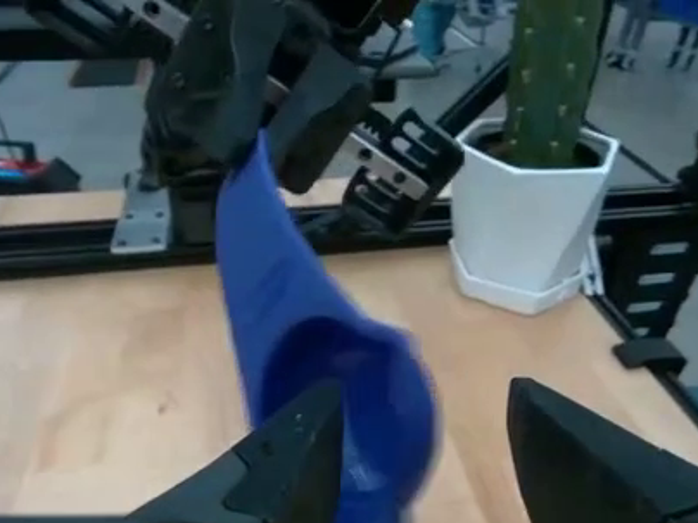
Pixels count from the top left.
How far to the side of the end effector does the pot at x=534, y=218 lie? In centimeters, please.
Right: 12.0 cm
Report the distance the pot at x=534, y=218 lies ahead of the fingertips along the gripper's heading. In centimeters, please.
36.0 cm
